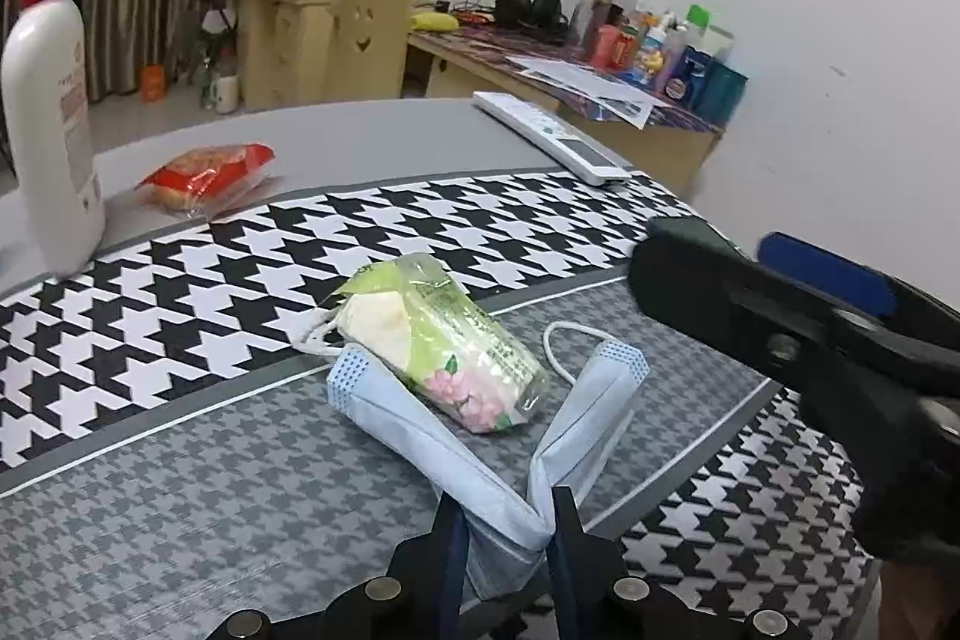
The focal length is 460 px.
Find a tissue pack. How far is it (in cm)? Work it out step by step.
Position in the image: (442, 348)
Opposite edges: (356, 273), (533, 406)
Apparent size = √((533 − 356)² + (406 − 273)²) = 221 px
Real size ≈ 7.7 cm
Depth = focal length × real size / apparent size = 460 × 7.7 / 221 = 16.0 cm
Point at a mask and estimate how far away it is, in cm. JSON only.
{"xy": [427, 438], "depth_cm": 11.5}
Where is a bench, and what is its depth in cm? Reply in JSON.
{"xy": [128, 535], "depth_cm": 10.3}
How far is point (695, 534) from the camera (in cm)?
16.3
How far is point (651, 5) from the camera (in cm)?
81.5
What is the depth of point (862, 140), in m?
0.627
